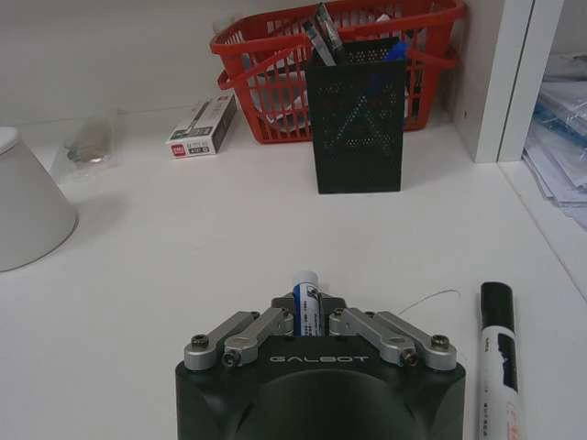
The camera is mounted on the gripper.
Which has the larger depth value, the red basket seen at (267, 55) or the spot at pixel (441, 368)? Answer: The red basket seen at (267, 55)
Which has the larger depth value, the spot at pixel (98, 214) or the spot at pixel (75, 17)? Answer: The spot at pixel (75, 17)
Which has the larger depth value, the spot at pixel (180, 338) or the spot at pixel (100, 34)? Answer: The spot at pixel (100, 34)
Which has the larger depth value, the spot at pixel (569, 95) or the spot at pixel (17, 53)? Answer: The spot at pixel (17, 53)
What distance separates the spot at pixel (17, 53) from the red basket seen at (267, 55)? Answer: 0.468 m
